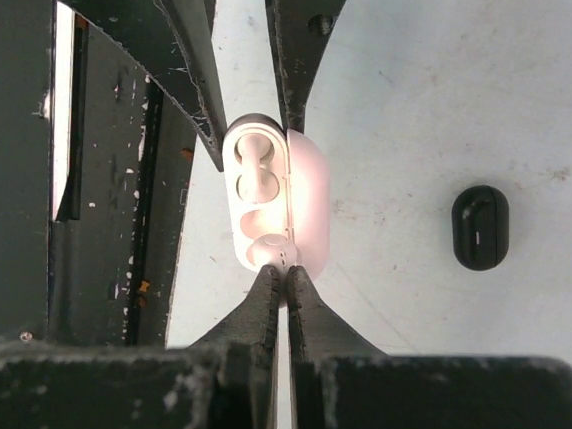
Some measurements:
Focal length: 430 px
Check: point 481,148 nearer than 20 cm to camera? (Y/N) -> N
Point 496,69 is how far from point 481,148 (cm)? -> Roughly 5.4 cm
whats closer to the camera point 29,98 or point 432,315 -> Point 29,98
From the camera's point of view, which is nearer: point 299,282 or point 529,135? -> Point 299,282
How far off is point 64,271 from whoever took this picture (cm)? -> Roughly 32.5 cm
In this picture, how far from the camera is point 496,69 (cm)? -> Roughly 28.8 cm
